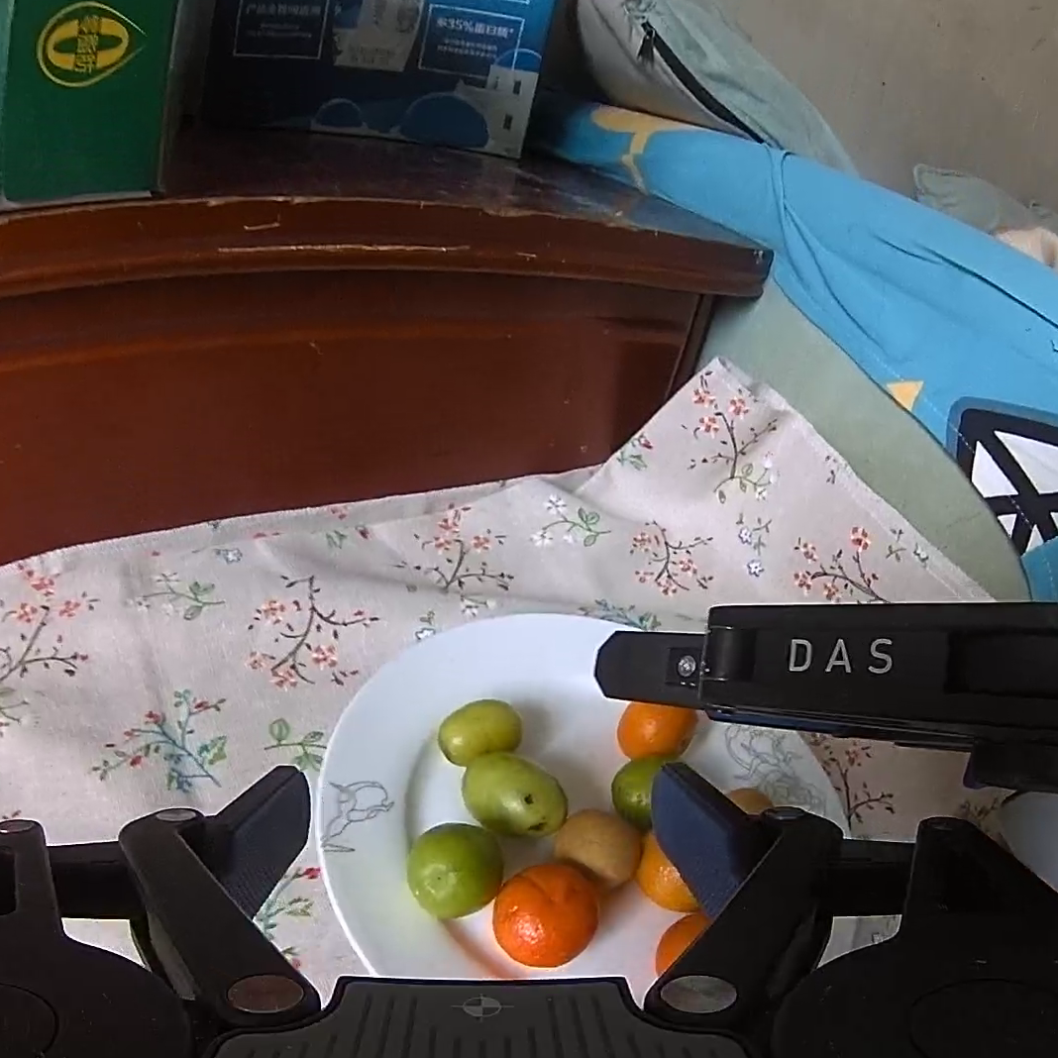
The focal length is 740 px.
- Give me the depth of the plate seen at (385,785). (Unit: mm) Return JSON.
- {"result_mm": 247}
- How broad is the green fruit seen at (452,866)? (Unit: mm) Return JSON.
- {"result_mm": 29}
